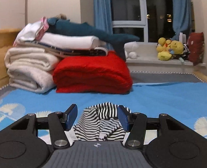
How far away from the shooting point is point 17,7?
1.07m

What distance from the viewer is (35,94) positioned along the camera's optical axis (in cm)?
89.2

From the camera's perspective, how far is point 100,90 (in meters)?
0.90

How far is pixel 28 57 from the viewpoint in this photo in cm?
92.9

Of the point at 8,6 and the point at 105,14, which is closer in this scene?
the point at 8,6

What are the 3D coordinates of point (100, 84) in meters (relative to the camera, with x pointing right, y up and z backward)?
(-0.018, -0.003, -0.872)

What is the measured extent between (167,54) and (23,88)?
1.50 meters

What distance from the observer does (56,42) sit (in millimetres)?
923

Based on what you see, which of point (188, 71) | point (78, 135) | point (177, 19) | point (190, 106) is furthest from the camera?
point (177, 19)

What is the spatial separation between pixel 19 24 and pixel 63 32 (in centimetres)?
82.3

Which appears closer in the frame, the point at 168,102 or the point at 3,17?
the point at 168,102

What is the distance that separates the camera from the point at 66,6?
1.18 m

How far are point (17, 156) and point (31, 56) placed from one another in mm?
1085

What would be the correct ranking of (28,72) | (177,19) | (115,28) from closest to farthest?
1. (28,72)
2. (177,19)
3. (115,28)

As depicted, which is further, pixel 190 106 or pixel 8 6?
pixel 8 6

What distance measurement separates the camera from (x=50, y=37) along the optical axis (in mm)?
944

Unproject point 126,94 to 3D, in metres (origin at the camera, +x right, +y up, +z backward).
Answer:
(0.167, -0.073, -0.869)

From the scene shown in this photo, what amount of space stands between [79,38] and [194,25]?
60.20 inches

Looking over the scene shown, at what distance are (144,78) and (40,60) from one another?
3.062 feet

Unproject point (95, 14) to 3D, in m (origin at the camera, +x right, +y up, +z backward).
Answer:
(-0.119, 1.058, -1.670)

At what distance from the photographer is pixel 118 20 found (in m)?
1.91

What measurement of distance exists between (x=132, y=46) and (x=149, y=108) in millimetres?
806

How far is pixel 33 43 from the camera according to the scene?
90.3cm
